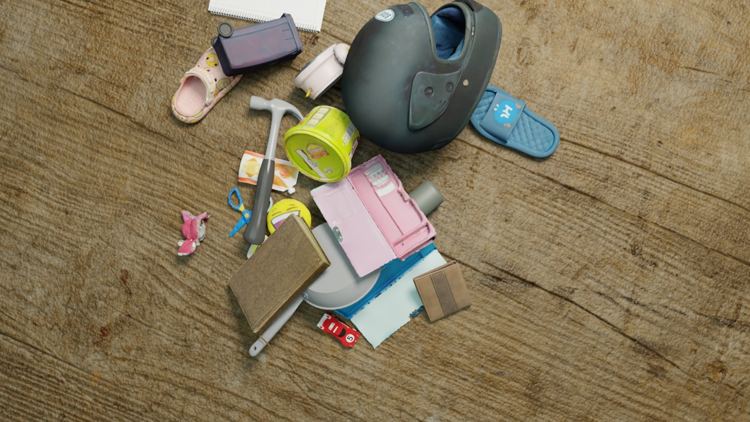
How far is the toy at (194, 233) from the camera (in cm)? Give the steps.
Opposite edges: (185, 210), (181, 256)
Real size ≈ 9.7 cm
Apparent size = √((185 - 181)² + (256 - 210)²) = 46 px
Focal length ≈ 540 px
Depth = focal length · real size / apparent size = 540 · 9.7 / 46 = 113.9 cm
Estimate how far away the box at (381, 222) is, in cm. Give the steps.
Opposite edges: (352, 169), (403, 259)
Real size ≈ 21.0 cm
Apparent size = √((403 - 352)² + (259 - 169)²) = 103 px
Depth = focal length · real size / apparent size = 540 · 21.0 / 103 = 110.1 cm
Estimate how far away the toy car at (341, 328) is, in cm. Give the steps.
Opposite edges: (320, 318), (356, 341)
Real size ≈ 9.1 cm
Apparent size = √((356 - 320)² + (341 - 318)²) = 43 px
Depth = focal length · real size / apparent size = 540 · 9.1 / 43 = 114.3 cm
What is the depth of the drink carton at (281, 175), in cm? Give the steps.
Opposite edges: (239, 165), (297, 179)
Real size ≈ 12.7 cm
Apparent size = √((297 - 239)² + (179 - 165)²) = 60 px
Depth = focal length · real size / apparent size = 540 · 12.7 / 60 = 114.3 cm
